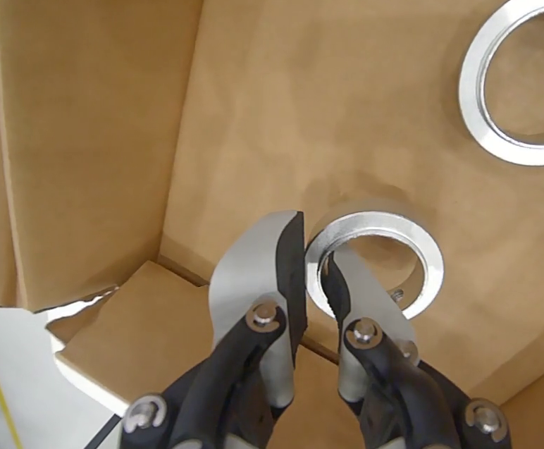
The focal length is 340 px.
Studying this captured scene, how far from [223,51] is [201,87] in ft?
0.057

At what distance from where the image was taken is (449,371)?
14.9 cm

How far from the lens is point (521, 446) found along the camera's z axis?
0.415 feet

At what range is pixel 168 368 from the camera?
0.160 metres

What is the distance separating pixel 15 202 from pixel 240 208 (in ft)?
0.279

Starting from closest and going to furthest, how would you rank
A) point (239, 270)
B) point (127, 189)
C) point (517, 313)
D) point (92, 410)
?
point (239, 270) < point (517, 313) < point (127, 189) < point (92, 410)

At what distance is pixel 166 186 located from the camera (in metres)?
0.174

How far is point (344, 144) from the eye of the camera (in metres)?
0.130

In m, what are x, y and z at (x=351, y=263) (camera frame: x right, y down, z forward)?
(0.027, 0.013, 0.111)

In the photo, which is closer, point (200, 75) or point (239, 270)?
point (239, 270)

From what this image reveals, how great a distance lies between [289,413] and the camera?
153mm

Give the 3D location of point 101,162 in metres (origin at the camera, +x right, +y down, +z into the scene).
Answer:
(-0.067, -0.024, 0.142)

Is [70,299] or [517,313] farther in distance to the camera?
[70,299]

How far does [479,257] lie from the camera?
123 millimetres

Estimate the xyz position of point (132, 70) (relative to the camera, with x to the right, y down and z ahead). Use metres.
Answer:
(-0.049, -0.055, 0.128)

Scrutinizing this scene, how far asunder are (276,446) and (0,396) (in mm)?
3420

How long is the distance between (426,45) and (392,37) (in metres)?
0.012

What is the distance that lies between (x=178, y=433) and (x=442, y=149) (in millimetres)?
115

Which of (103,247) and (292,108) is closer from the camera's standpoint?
(292,108)

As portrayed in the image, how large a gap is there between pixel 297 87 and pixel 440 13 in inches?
2.09

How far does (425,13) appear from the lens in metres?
0.102

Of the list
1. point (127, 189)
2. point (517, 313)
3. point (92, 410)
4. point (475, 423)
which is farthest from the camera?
point (92, 410)

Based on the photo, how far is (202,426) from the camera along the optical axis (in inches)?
2.52
